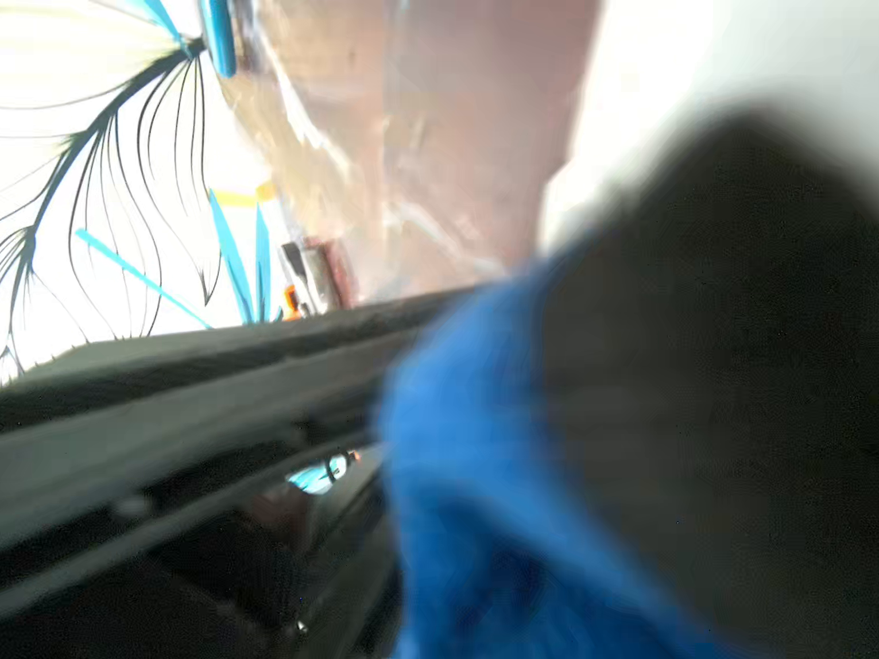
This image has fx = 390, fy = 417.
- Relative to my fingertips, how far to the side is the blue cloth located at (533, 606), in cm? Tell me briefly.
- Estimate: 0.7 cm right.
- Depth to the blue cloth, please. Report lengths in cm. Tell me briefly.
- Roughly 5.6 cm.
